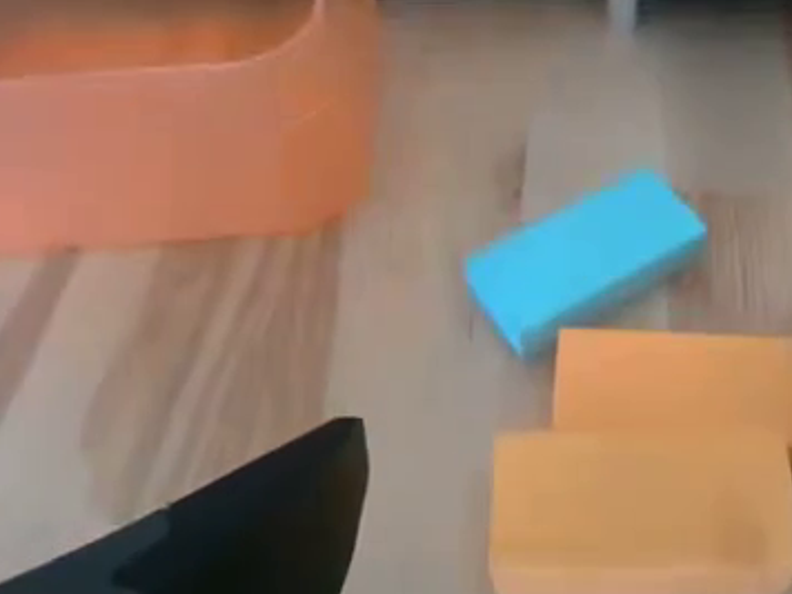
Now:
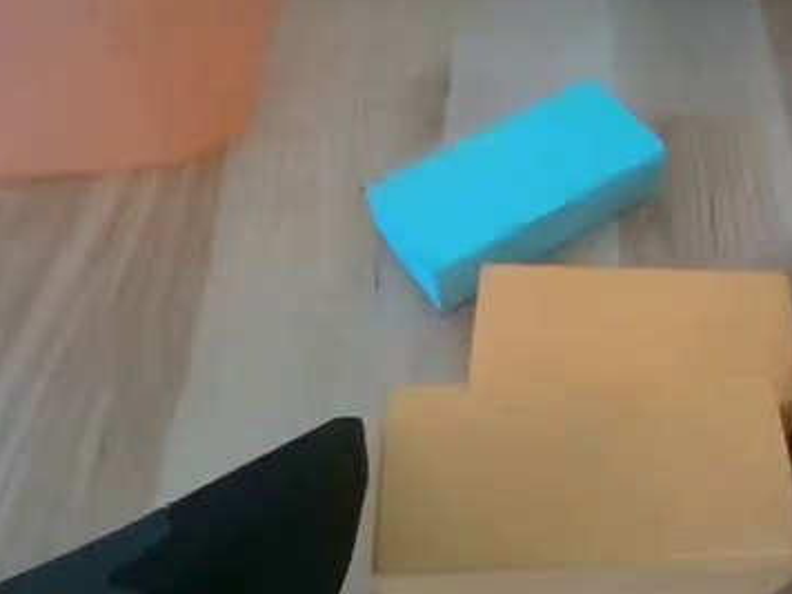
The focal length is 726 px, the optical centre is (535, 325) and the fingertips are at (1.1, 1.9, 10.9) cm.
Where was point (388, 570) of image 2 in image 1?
[497, 566]
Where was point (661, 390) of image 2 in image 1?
[699, 437]
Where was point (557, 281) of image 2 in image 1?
[618, 342]
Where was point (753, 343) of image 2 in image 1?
[770, 397]
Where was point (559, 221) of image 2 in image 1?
[619, 289]
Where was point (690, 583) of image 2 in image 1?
[719, 584]
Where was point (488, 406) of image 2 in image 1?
[567, 445]
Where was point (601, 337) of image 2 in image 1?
[653, 390]
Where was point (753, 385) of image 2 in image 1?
[766, 433]
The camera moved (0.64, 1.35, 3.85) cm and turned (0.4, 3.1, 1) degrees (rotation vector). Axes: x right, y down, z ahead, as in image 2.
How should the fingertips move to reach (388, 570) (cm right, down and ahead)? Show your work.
In image 1: (497, 566)
Lens distortion: small
Without the rotation = (497, 566) rotated by (-0.4, -3.1, -1) degrees = (462, 574)
Shift in x = 462 - 388 = 74 px
Pixels from centre = 462 - 535 = -73 px
Depth = (focal length × move right - pixels from centre × move ahead) / shift = (726 × 0.64 - (-73) × 3.85) / 74 = (464.64 - (-281.05)) / 74 = 745.69 / 74 = 10.1 cm
Right of the camera = (x - centre x) × depth / focal length = (388 - 535) × 10.1 / 726 = -2.0 cm
Down from the camera = (y - centre y) × depth / focal length = (570 - 325) × 10.1 / 726 = 3.4 cm
From the fingertips = (right, down, depth) - fingertips = (-2.0, 3.4, 10.1) - (1.1, 1.9, 10.9) = (-3.1, 1.5, -0.8) cm
Would the fingertips close on that exact spot? maybe
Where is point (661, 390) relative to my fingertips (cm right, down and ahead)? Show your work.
In image 1: (699, 437)
Lens distortion: small
Without the rotation = (699, 437) rotated by (-0.4, -3.1, -1) degrees = (660, 438)
Shift in y = 438 - 390 = 48 px
Pixels from centre = 438 - 325 = 113 px
Depth = (focal length × move down - pixels from centre × move ahead) / shift = (726 × 1.35 - 113 × 3.85) / 48 = (980.1 - 435.05) / 48 = 545.05 / 48 = 11.4 cm
Right of the camera = (x - centre x) × depth / focal length = (661 - 535) × 11.4 / 726 = 2.0 cm
Down from the camera = (y - centre y) × depth / focal length = (390 - 325) × 11.4 / 726 = 1.0 cm
From the fingertips = (right, down, depth) - fingertips = (2.0, 1.0, 11.4) - (1.1, 1.9, 10.9) = (0.9, -0.9, 0.5) cm
Would the fingertips close on that exact spot? maybe
